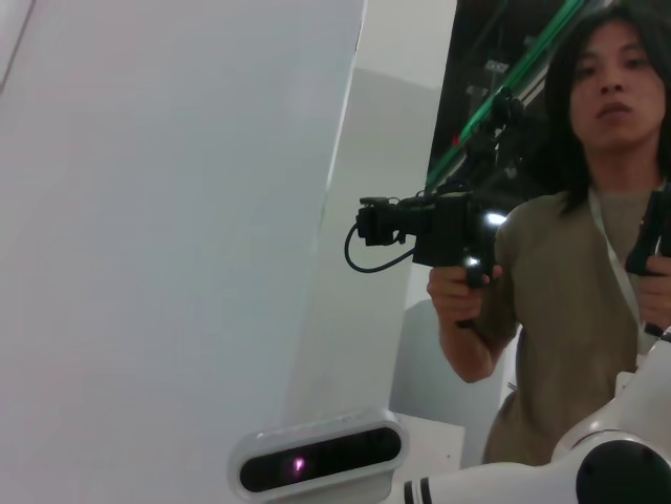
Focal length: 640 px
Operator: Kindly provide the distance between the surface at (333, 214) and the surface at (146, 93). Use centimeters.
Robot: 108.5 cm
Operator: Say the depth of the surface at (374, 151). Use centimeters.
Robot: 186.3 cm
Operator: How far away from the viewer does the surface at (146, 93) sit, in centimeters?
Robot: 73.7 cm
Operator: From where this photo was taken, how far away is the surface at (131, 137), in centimeters?
Robot: 72.4 cm
Operator: distance from camera to the surface at (333, 214), in centimeters?
Robot: 179.7 cm
